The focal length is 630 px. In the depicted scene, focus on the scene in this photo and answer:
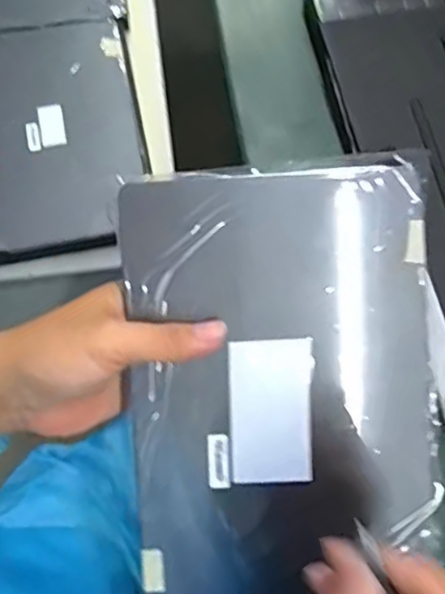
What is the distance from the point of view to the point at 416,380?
0.376 meters

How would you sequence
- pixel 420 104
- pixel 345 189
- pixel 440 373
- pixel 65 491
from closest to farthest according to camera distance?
pixel 345 189
pixel 440 373
pixel 420 104
pixel 65 491

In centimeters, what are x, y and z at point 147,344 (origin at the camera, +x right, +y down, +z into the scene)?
(-3.9, 2.3, 33.6)

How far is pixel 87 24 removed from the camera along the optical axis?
0.648 metres

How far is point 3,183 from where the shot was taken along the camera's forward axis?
0.584 meters

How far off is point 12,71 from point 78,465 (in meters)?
0.393

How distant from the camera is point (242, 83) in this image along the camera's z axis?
519mm

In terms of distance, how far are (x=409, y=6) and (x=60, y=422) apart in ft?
1.480

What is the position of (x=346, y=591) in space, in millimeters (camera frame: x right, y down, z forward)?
(51, 120, 287)

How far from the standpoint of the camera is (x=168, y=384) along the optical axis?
360 mm

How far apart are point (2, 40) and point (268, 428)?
476mm

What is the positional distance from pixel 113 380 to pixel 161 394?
0.034 metres

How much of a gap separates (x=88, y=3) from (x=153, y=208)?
424 millimetres

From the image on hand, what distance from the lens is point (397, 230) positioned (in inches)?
13.77

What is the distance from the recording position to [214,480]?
0.376 m

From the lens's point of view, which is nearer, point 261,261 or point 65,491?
point 261,261

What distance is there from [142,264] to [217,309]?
4.9 cm

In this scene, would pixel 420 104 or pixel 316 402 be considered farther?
pixel 420 104

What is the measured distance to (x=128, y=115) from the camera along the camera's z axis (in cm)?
62.6

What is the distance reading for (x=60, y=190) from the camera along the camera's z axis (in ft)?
1.914

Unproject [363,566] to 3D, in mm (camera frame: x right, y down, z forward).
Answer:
(59, 110, 287)

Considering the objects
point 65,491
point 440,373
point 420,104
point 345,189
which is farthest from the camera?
point 65,491

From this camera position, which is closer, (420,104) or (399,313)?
(399,313)
